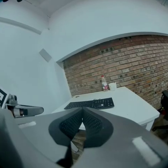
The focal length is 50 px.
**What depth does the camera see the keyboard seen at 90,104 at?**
17.0 inches

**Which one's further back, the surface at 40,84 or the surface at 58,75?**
the surface at 58,75

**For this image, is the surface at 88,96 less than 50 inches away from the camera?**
yes

